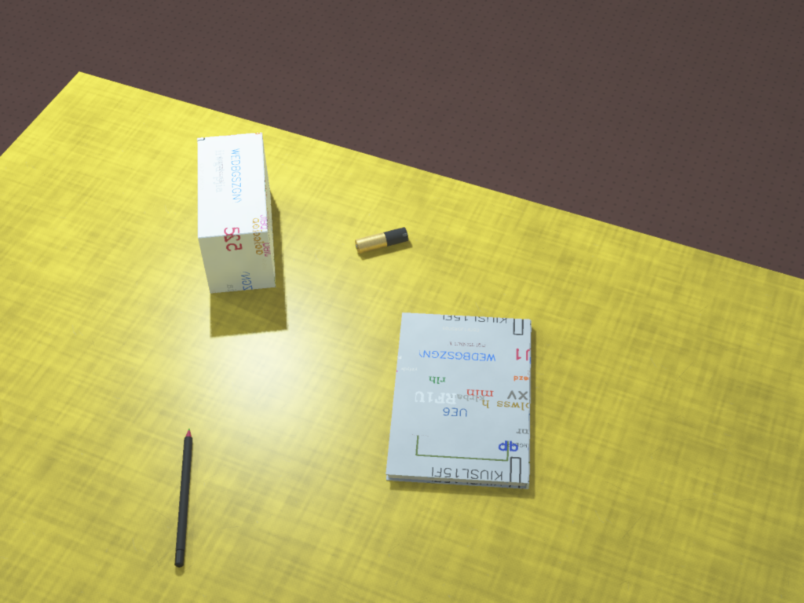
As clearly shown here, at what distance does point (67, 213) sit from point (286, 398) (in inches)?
12.72

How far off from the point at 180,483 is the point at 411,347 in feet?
0.763

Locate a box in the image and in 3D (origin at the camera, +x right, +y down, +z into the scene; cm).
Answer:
[235, 213], at (-15.0, -7.9, 104.6)

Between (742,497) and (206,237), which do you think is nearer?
(742,497)

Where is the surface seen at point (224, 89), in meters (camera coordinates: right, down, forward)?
(-0.369, -0.439, 2.413)

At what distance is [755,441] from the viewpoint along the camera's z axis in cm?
97.5

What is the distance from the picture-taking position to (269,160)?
1.201 meters

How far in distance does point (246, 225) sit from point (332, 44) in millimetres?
1547

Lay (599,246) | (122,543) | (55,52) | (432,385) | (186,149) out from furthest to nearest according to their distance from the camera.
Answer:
(55,52) → (186,149) → (599,246) → (432,385) → (122,543)

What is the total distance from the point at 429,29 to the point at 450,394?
1675 millimetres

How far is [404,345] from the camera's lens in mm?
1033

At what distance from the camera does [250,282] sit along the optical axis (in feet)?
3.545

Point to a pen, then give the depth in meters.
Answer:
(184, 501), 0.938 meters

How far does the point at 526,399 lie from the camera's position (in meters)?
0.994

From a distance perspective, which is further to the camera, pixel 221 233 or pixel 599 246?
pixel 599 246

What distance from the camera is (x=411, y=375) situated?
39.83 inches

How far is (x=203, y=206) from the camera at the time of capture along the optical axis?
3.452 ft

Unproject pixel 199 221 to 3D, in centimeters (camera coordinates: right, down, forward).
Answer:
(-18.1, -7.1, 104.0)

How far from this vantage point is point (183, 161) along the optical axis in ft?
3.942
